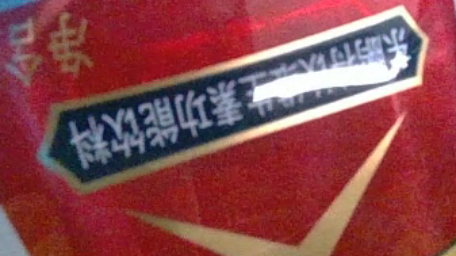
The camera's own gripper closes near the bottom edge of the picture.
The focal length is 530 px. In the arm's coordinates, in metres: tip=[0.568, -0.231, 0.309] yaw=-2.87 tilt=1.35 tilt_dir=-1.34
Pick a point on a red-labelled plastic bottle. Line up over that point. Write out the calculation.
Red-labelled plastic bottle: at (221, 178)
Going straight down, the gripper lands at: (266, 247)
Error right in the image ≈ -0.012 m
Error up in the image ≈ -0.015 m (measured in the arm's xy plane; from this camera angle, the point appears above the landing spot)
Image right, in the arm's axes = (cos(yaw), sin(yaw)) = (cos(-2.87), sin(-2.87)) = (-0.963, -0.268)
Image up, in the arm's axes = (-sin(yaw), cos(yaw)) = (0.268, -0.963)
Move = error right × image right + error up × image up = -0.012 × (-0.963, -0.268) + (-0.015) × (0.268, -0.963) = (0.008, 0.018) m
Goal = tip + move = (0.568, -0.231) + (0.008, 0.018) = (0.576, -0.213) m
Distance to move = √(0.008² + 0.018²) = 0.01970 m
Already lined up (within 0.02 m)? 0.01970 < 0.02, so yes
